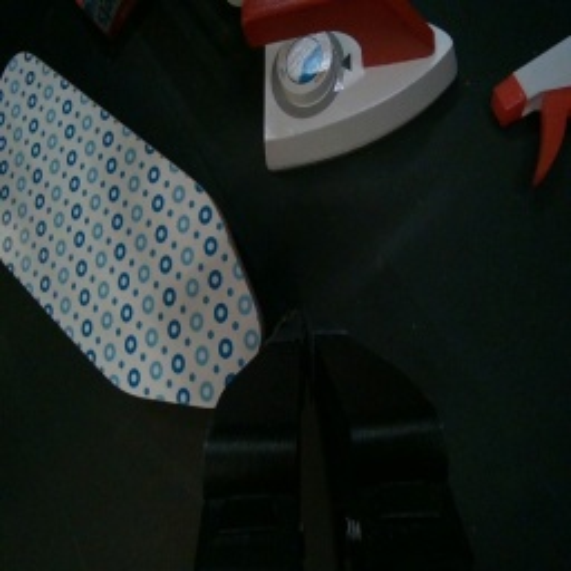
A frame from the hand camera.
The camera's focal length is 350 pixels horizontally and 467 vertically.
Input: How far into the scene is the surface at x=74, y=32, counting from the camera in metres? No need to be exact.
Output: about 0.28m
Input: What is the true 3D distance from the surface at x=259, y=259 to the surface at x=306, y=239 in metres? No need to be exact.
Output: about 0.03m
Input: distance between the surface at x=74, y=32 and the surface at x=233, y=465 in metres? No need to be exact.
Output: about 0.32m
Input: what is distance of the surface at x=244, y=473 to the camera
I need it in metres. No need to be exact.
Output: about 0.07m
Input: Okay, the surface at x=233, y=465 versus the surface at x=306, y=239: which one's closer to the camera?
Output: the surface at x=233, y=465
